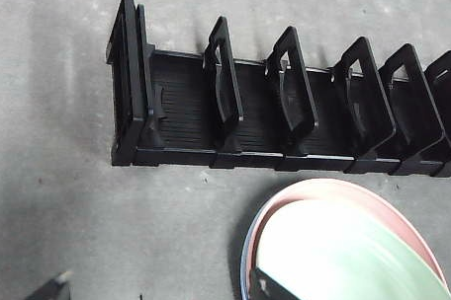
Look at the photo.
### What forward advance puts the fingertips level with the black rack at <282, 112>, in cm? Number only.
32.1

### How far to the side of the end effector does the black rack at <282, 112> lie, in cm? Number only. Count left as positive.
-11.6

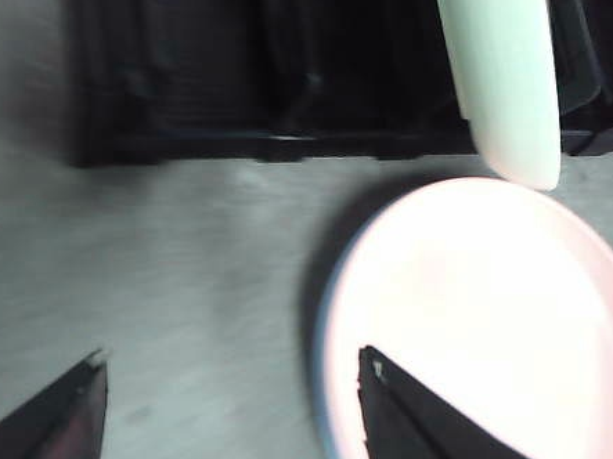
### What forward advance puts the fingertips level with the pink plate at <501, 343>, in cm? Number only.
18.7

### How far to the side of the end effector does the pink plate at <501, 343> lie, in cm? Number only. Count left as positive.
-14.1

